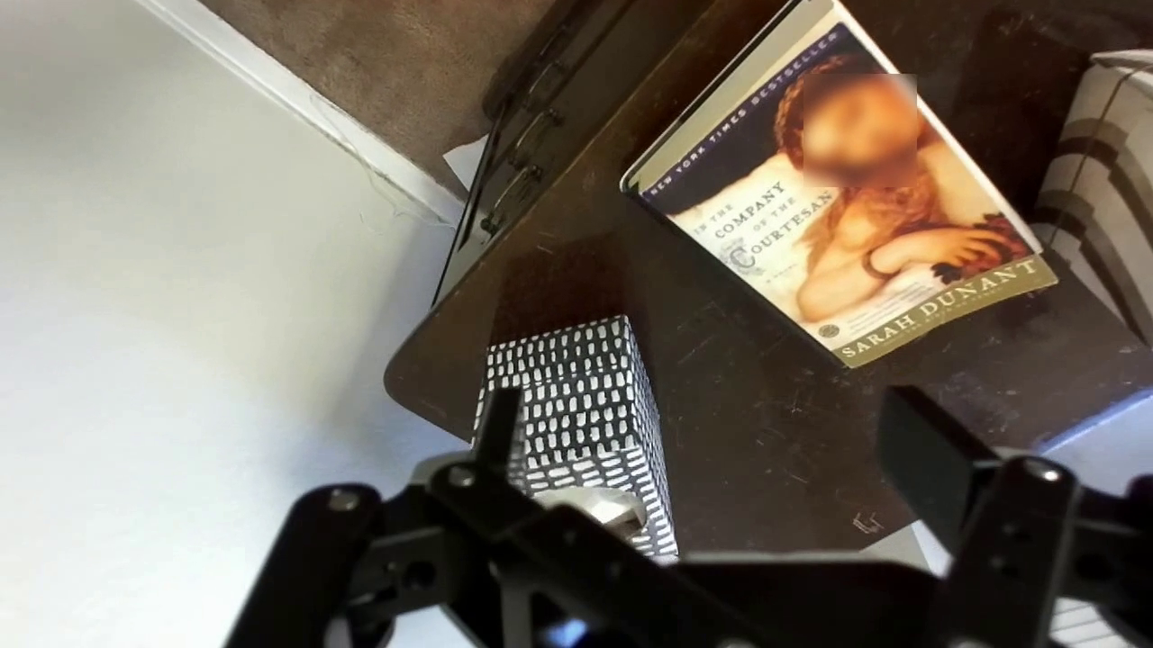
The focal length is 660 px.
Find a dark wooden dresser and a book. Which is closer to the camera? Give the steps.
Dark wooden dresser: at (566, 259), depth: about 45.6 cm
Book: at (811, 172), depth: about 35.2 cm
Compare the depths: 35.2 < 45.6
Closer: book
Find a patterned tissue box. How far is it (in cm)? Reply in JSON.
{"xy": [574, 367], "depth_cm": 44.6}
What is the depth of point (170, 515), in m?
0.597
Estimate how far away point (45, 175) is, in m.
0.706
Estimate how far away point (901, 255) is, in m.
0.382
